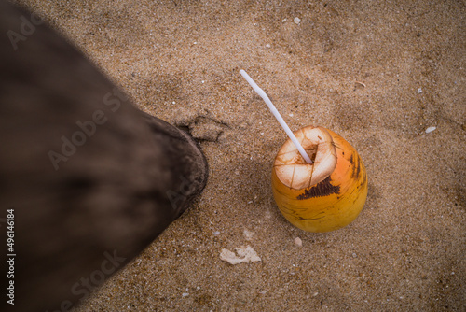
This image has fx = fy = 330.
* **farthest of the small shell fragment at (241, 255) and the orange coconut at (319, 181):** the small shell fragment
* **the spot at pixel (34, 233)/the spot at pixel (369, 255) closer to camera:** the spot at pixel (34, 233)
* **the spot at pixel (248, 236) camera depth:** 75.0 centimetres
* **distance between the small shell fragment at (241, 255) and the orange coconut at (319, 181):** 29.4 centimetres
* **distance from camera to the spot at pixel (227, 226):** 75.1 centimetres
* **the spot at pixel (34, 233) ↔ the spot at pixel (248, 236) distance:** 49.6 centimetres
